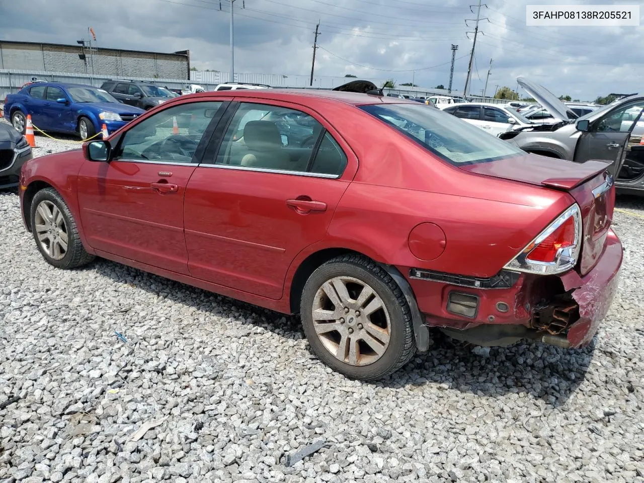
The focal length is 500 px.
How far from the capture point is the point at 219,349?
337cm

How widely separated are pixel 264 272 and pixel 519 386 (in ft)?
5.71

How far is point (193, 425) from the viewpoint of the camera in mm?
2596

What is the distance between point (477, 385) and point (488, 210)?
1219 millimetres

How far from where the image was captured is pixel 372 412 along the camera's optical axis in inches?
109

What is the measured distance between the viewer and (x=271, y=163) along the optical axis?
3.21 meters

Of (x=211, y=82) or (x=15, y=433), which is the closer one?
(x=15, y=433)

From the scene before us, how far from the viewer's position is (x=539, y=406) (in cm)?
284

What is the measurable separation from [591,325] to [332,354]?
4.75 feet

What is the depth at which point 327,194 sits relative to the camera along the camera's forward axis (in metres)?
2.88

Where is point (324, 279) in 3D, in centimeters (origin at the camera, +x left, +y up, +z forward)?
(-1, -23, 297)

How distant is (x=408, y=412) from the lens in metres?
2.78

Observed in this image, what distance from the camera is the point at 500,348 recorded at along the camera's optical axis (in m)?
3.42

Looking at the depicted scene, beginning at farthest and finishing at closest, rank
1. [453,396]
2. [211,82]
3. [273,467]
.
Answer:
1. [211,82]
2. [453,396]
3. [273,467]

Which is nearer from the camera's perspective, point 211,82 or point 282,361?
point 282,361

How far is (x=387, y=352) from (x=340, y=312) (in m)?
0.36

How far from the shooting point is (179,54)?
196 feet

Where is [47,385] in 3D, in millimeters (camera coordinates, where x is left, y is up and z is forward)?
(1598, -837, 2889)

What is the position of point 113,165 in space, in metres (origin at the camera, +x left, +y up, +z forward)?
(1.68, 0.62, 4.01)

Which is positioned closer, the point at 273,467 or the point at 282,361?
the point at 273,467

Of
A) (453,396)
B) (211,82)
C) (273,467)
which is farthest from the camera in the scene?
(211,82)

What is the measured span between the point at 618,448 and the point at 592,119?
20.8 feet

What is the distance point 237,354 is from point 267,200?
1054mm
